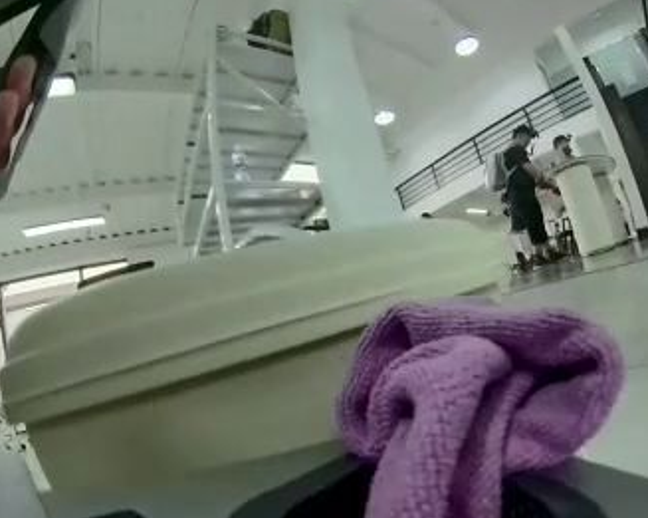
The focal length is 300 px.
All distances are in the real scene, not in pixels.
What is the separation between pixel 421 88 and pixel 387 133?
68.24 inches

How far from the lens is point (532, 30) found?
499.8cm

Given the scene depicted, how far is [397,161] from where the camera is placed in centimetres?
907.2

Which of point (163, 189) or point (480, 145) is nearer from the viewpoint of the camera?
point (163, 189)

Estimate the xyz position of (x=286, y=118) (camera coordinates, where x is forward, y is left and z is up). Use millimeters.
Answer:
(1632, 231, 752)

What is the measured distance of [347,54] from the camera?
146.4 cm

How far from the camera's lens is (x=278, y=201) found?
1.597m

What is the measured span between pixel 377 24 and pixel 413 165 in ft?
13.241

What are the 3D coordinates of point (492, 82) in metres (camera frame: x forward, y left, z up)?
(6.211, -3.856, 4.630)

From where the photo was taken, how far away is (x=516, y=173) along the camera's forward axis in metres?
2.640

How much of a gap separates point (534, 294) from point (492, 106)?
25.080 feet

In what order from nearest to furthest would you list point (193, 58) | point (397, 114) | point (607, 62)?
point (193, 58) < point (607, 62) < point (397, 114)

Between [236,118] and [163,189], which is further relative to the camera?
[163,189]

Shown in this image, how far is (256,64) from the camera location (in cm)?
171.8

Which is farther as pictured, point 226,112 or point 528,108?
point 528,108

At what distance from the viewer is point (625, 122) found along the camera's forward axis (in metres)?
1.447

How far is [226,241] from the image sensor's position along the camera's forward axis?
4.056 ft

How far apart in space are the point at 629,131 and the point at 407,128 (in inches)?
300.74

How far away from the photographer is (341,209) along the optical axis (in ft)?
4.287

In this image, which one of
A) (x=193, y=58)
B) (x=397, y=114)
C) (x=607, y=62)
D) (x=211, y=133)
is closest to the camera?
(x=211, y=133)

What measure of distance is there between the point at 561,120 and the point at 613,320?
673.3cm

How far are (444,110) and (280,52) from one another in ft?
24.068

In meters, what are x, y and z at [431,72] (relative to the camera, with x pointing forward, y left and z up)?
(7.258, -2.557, 5.201)
